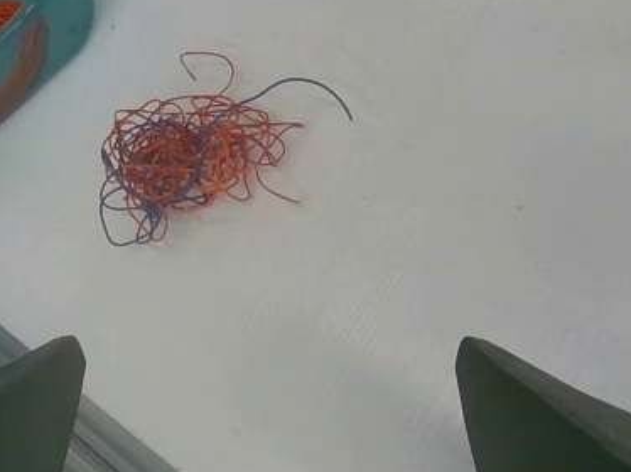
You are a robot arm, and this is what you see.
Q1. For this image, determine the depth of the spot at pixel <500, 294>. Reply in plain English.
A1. The spot at pixel <500, 294> is at a depth of 405 millimetres.

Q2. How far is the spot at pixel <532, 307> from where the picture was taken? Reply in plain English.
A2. The camera is separated from the spot at pixel <532, 307> by 396 millimetres.

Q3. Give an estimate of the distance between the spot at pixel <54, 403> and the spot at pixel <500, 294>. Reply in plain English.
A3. The vector from the spot at pixel <54, 403> to the spot at pixel <500, 294> has a length of 324 millimetres.

